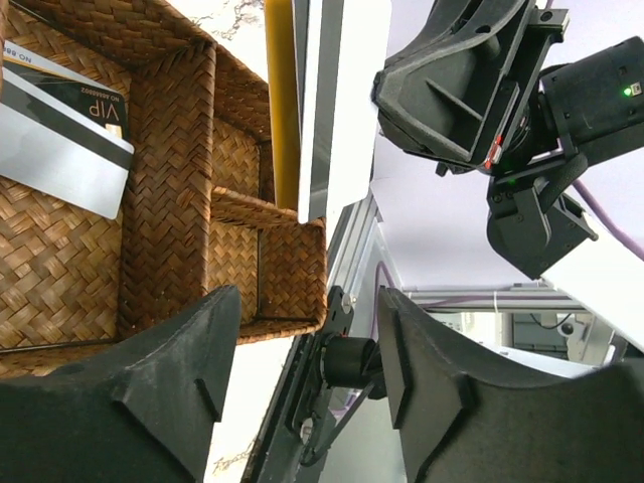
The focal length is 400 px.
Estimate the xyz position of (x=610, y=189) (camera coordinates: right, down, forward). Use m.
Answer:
(0.401, -0.080, 0.549)

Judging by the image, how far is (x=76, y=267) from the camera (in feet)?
0.777

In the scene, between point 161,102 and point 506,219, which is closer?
point 161,102

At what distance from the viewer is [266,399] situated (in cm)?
40.2

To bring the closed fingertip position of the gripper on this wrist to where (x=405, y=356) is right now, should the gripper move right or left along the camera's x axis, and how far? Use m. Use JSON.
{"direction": "right", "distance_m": 0.027}

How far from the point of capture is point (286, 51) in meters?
0.136

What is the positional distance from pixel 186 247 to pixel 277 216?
10.6cm

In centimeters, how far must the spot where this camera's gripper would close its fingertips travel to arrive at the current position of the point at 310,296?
21.6

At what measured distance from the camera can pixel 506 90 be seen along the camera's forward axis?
21.8cm

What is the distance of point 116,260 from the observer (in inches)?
10.23

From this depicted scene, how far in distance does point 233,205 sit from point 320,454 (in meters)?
0.331

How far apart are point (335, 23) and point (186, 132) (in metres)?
0.141

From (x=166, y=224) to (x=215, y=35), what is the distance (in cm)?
21.6

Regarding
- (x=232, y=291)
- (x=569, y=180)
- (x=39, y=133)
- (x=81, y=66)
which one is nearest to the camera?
(x=232, y=291)

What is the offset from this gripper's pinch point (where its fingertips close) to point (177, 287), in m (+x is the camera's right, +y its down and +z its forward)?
(-0.082, 0.006, 0.087)

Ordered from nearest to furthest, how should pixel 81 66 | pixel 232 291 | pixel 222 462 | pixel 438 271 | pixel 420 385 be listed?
pixel 420 385
pixel 232 291
pixel 81 66
pixel 222 462
pixel 438 271

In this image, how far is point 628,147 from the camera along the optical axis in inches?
10.48

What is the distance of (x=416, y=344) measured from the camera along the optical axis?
0.091 metres

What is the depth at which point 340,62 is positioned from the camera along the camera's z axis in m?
0.146

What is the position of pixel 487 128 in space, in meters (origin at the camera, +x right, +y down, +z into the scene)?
(0.091, -0.066, 0.220)

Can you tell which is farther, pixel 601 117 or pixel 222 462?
pixel 222 462

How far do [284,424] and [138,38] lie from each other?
37.8 cm

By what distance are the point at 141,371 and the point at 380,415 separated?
68.7cm

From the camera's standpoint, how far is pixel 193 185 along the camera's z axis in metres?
0.236

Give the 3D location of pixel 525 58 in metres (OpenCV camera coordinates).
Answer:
(0.117, -0.110, 0.229)

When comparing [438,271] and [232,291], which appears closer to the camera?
[232,291]

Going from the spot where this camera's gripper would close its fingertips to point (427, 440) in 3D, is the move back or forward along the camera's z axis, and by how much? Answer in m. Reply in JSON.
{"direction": "back", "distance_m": 0.070}
